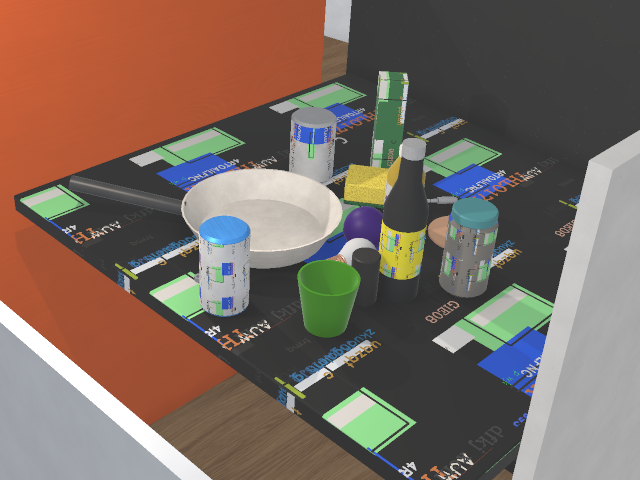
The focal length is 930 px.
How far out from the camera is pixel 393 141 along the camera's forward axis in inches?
60.08

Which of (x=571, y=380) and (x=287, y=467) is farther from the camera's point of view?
(x=287, y=467)

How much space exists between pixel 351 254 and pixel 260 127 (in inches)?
19.55

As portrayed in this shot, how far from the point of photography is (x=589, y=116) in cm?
160.1

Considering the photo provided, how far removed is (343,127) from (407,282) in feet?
1.791

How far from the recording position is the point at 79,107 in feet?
5.274

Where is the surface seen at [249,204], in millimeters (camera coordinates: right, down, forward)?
(-112, -56, 1476)

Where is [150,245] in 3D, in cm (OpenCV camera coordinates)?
(-24.9, 0.8, 136.9)

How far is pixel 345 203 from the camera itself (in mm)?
1500

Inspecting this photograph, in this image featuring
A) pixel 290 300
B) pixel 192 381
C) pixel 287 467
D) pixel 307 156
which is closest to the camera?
pixel 290 300

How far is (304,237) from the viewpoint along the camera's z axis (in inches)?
55.27

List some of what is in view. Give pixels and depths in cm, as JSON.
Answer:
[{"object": "bottle", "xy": [404, 228], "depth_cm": 121.9}, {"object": "can", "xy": [312, 143], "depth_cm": 150.4}]

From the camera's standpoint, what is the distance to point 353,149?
1.665 metres

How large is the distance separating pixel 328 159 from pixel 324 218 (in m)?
0.141

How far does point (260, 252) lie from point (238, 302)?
0.097 metres

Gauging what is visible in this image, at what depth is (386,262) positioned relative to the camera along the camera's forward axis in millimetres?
1258

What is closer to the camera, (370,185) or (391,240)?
(391,240)

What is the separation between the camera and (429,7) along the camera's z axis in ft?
5.757
